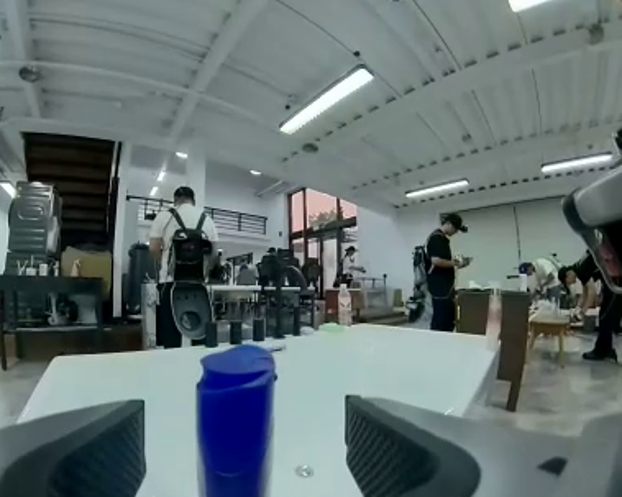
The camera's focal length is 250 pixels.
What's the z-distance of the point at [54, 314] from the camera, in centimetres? 149.5 cm
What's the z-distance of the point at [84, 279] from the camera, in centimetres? 159.9 cm
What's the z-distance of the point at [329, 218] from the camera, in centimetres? 636.5 cm
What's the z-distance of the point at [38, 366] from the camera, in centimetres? 119.3 cm
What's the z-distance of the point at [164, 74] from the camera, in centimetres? 198.7 cm
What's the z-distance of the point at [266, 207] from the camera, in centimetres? 643.4 cm
